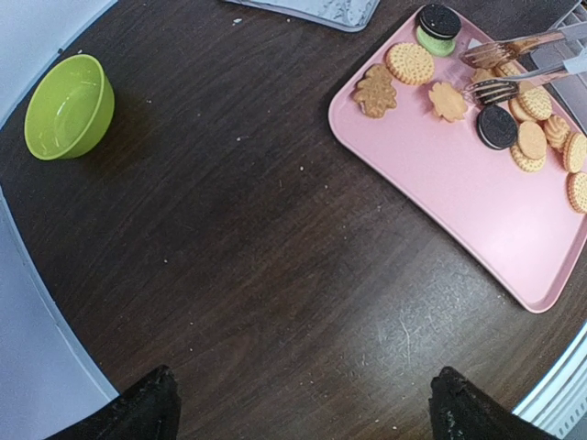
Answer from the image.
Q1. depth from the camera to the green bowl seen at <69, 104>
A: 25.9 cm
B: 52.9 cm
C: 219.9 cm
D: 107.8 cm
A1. A: 25.9 cm

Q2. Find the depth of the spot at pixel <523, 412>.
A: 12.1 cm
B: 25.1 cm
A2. B: 25.1 cm

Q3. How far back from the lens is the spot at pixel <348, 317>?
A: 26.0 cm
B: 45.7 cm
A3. A: 26.0 cm

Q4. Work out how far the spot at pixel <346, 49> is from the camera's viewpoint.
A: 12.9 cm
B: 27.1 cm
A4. B: 27.1 cm

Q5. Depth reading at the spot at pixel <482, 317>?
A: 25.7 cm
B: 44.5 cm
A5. A: 25.7 cm

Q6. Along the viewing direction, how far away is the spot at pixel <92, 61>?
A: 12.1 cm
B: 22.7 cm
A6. B: 22.7 cm

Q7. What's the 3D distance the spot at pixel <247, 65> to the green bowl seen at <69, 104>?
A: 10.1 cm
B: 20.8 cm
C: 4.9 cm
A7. B: 20.8 cm

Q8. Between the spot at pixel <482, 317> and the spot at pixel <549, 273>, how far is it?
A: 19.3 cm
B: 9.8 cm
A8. B: 9.8 cm

